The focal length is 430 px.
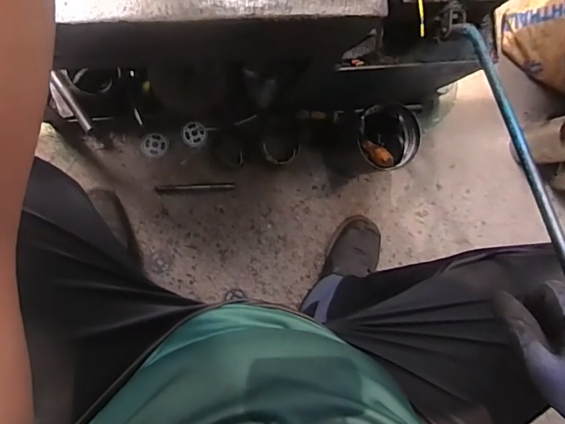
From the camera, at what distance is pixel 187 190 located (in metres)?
0.85

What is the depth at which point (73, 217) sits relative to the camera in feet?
1.34

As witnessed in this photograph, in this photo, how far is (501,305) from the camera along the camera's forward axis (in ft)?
1.26

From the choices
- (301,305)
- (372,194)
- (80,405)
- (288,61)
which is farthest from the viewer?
(372,194)

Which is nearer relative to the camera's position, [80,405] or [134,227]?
[80,405]

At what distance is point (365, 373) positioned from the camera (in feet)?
1.39

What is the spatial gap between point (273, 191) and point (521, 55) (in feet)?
2.11

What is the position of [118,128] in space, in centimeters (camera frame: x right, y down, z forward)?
(-31.5, -16.1, 81.1)

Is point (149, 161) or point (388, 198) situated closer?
point (149, 161)

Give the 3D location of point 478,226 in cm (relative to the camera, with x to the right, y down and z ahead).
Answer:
(43.1, 3.2, 100.3)

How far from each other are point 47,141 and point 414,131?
671 millimetres

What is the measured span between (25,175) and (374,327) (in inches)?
19.06

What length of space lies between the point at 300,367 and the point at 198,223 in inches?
20.04

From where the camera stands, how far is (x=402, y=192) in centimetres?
96.5

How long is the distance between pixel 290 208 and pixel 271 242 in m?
0.08

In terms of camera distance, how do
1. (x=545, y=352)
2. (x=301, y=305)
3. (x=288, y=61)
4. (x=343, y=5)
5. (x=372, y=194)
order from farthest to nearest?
(x=372, y=194) → (x=301, y=305) → (x=288, y=61) → (x=343, y=5) → (x=545, y=352)

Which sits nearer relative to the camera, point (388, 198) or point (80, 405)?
point (80, 405)

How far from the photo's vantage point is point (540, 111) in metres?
1.06

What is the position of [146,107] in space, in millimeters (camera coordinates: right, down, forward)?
(-259, -200, 808)

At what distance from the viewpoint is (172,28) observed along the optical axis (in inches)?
28.55

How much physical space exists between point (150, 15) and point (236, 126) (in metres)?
0.43

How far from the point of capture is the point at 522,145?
1.572 feet

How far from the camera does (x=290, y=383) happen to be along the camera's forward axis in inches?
15.01
